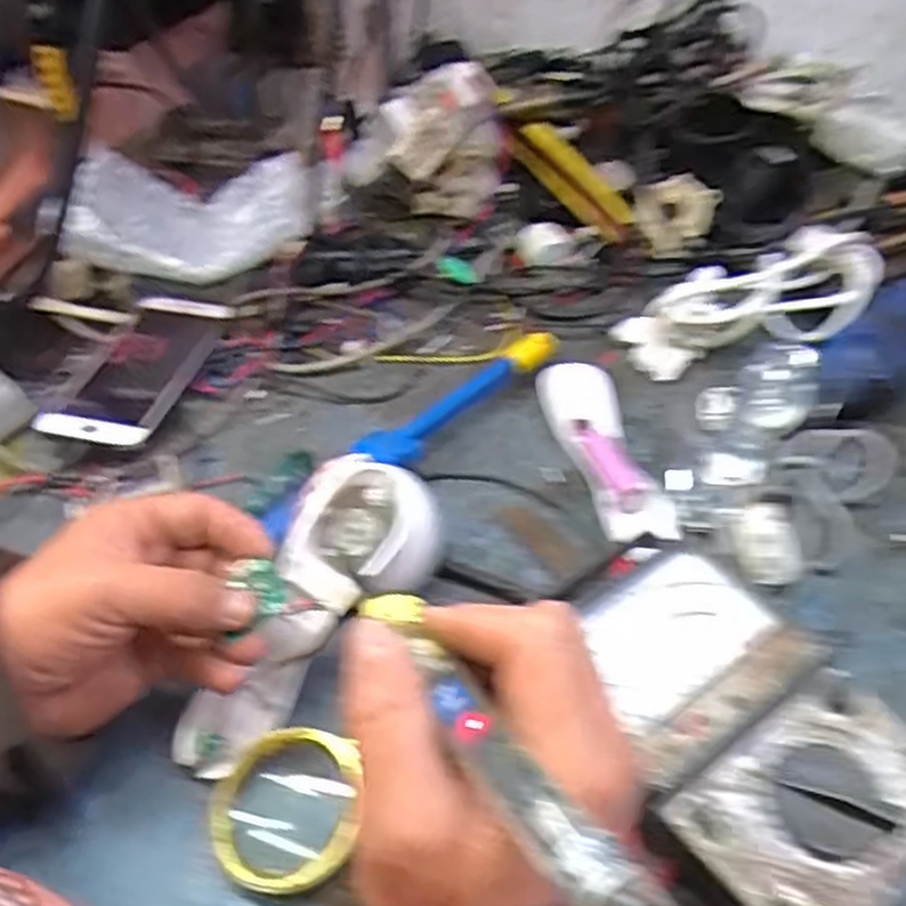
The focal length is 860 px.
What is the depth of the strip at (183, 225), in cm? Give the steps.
Endpoints: (65, 218), (310, 223)
Physical size ≈ 17.5 cm
Size in the image = √((310 - 65)² + (223 - 218)²) = 245 px
Distance = focal length × physical size / size in the image = 860 × 17.5 / 245 = 61.4 cm
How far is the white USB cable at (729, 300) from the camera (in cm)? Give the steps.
Endpoints: (629, 358), (882, 256)
Physical size ≈ 19.4 cm
Size in the image = √((882 - 629)² + (358 - 256)²) = 273 px
Distance = focal length × physical size / size in the image = 860 × 19.4 / 273 = 61.1 cm
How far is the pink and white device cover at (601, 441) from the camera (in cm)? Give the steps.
Endpoints: (569, 362), (659, 539)
Physical size ≈ 12.4 cm
Size in the image = √((659 - 569)² + (539 - 362)²) = 199 px
Distance = focal length × physical size / size in the image = 860 × 12.4 / 199 = 53.6 cm
